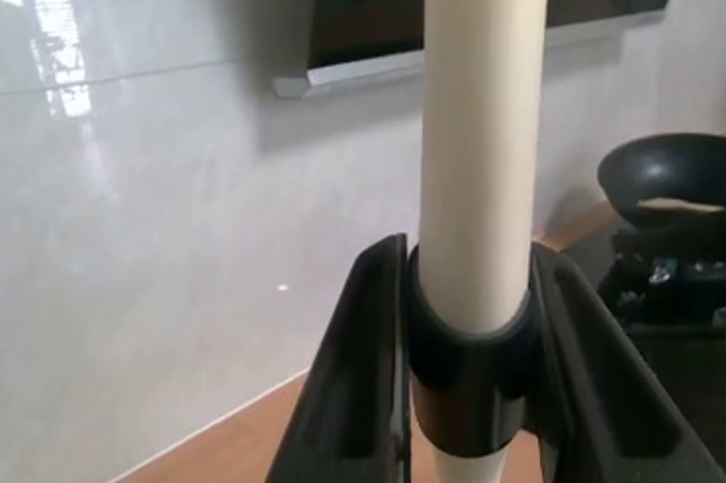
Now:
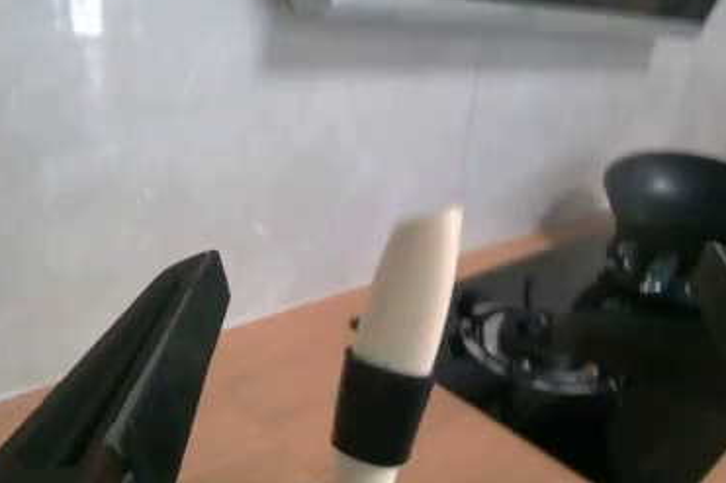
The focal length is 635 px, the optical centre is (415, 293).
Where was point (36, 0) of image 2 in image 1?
[53, 144]
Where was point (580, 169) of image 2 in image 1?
[574, 168]
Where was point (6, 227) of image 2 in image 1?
[62, 345]
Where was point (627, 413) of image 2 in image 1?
hidden
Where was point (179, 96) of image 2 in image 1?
[190, 195]
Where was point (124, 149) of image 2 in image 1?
[151, 252]
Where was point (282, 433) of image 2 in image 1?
hidden
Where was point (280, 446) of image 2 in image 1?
out of view
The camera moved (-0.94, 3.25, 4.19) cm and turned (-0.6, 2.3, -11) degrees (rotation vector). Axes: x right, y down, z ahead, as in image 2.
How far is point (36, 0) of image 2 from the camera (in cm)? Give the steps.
Match in image 1: (53, 144)
Lens distortion: small
Without the rotation = (53, 144) rotated by (0.6, -2.3, 11) degrees = (54, 63)
Shift in y = 63 - 0 = 63 px
Pixels from centre = 63 - 293 = -230 px
Depth = (focal length * move down - pixels from centre * move ahead) / shift = (635 * 3.25 - (-230) * 4.19) / 63 = (2063.75 - (-963.7)) / 63 = 3027.45 / 63 = 48.1 cm
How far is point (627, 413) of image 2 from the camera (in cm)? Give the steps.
Match in image 1: hidden, so can't triangulate
Estimated depth ~ 60.7 cm
